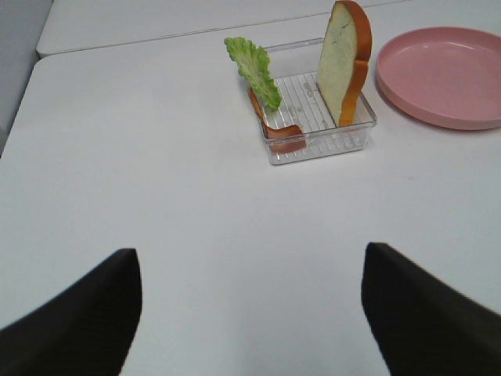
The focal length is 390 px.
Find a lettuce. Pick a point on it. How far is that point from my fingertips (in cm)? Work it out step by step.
Where the fingertips would meet: at (248, 272), depth ≈ 12.1 cm
Lettuce: at (254, 72), depth ≈ 53.1 cm
Ahead = object depth - fingertip depth = 53.1 - 12.1 = 41.0 cm
Right of the fingertips ≈ 0.8 cm
Down from the fingertips ≈ -16.7 cm
Distance = sqrt(ahead^2 + right^2 + down^2) = sqrt(41.0^2 + 0.8^2 + (-16.7)^2) = 44.3 cm
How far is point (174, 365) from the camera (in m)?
0.333
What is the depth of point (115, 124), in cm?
54.5
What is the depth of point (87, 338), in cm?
8.4
